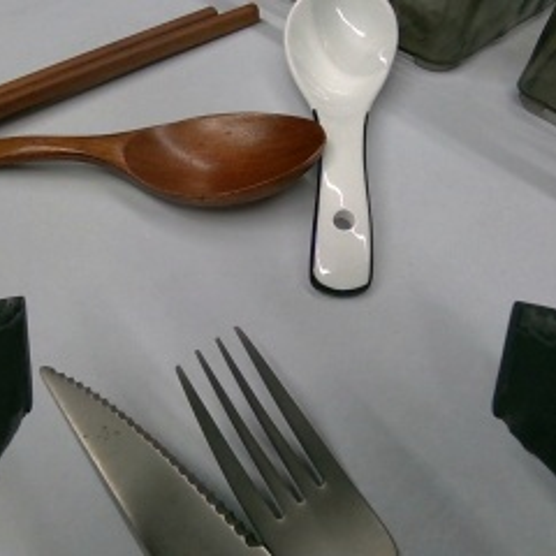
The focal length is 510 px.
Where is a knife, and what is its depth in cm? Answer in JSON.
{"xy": [181, 524], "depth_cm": 10.8}
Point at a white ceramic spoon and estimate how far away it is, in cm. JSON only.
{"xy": [341, 31], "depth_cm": 19.3}
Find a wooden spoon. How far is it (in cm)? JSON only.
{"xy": [223, 158], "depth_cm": 15.8}
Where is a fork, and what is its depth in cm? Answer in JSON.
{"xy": [311, 515], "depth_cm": 10.8}
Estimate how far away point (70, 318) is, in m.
0.144
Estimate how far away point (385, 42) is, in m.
0.187
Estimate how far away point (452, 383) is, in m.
0.124
